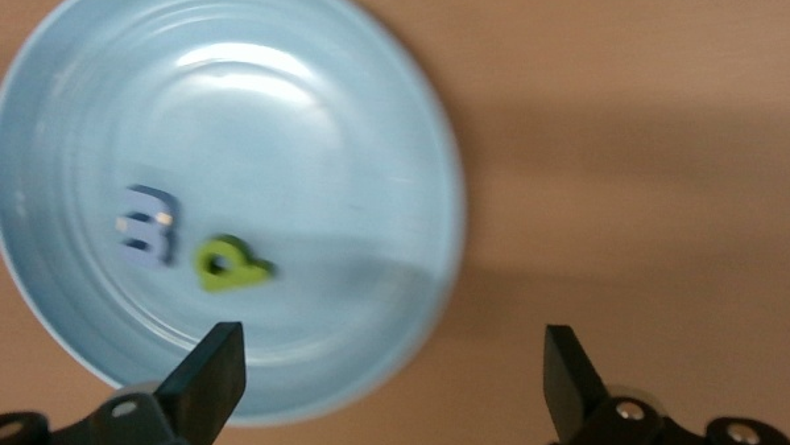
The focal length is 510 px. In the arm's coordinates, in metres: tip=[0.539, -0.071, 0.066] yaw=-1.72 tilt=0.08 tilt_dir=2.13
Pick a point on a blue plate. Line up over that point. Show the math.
Blue plate: pixel (383, 141)
Spot straight below the gripper: (410, 287)
Error right in the picture ≈ -0.011 m
Error up in the picture ≈ 0.061 m
Picture right, in the arm's axes = (cos(yaw), sin(yaw)) = (cos(-1.72), sin(-1.72)) = (-0.149, -0.989)
Picture up, in the arm's axes = (-sin(yaw), cos(yaw)) = (0.989, -0.149)
Move = error right × picture right + error up × picture up = -0.011 × (-0.149, -0.989) + 0.061 × (0.989, -0.149) = (0.062, 0.002) m
Goal = tip + move = (0.539, -0.071) + (0.062, 0.002) = (0.601, -0.069) m
Length of the move = √(0.062² + 0.002²) = 0.062 m
Already lined up (within 0.02 m)? 0.062 ≥ 0.02, so no
